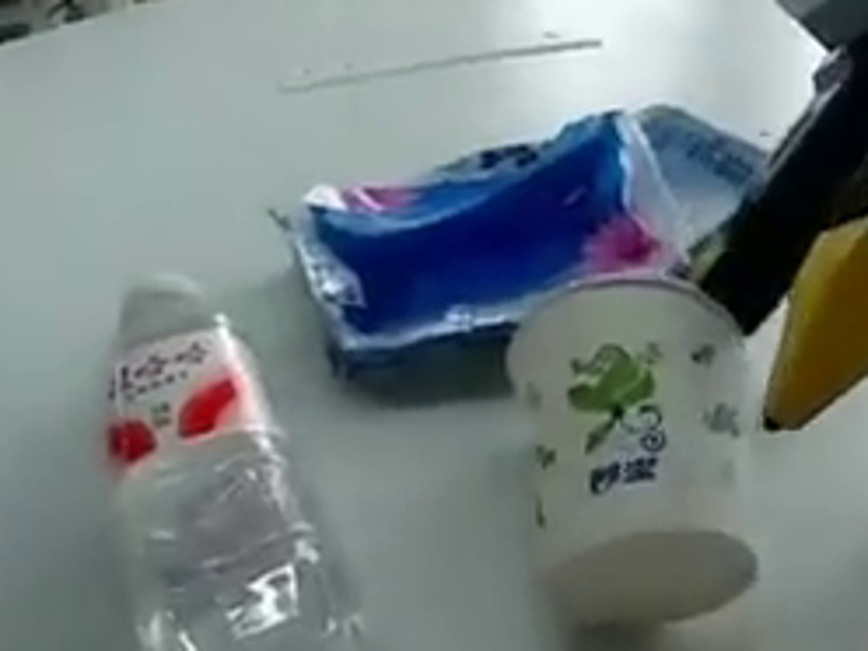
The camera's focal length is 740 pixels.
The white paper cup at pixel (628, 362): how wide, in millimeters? 56
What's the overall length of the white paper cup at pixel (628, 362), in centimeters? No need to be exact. 10
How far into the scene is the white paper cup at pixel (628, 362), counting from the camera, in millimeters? 189
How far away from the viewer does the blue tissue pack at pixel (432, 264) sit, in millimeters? 277
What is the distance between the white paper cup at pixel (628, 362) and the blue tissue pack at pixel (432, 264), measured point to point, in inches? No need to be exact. 4
